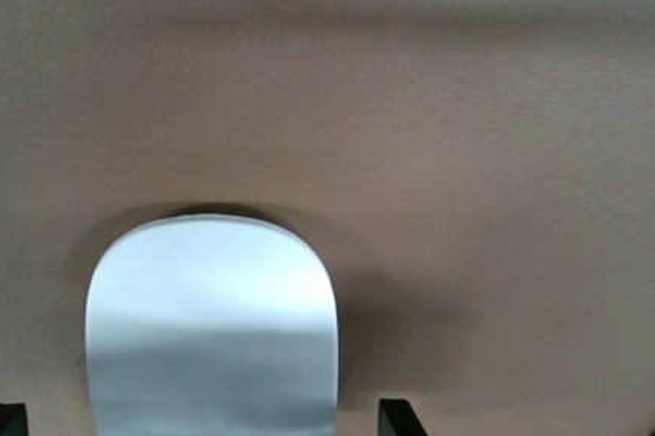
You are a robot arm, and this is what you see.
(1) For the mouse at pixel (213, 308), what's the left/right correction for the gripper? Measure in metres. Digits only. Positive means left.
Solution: -0.004
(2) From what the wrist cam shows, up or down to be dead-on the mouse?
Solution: up
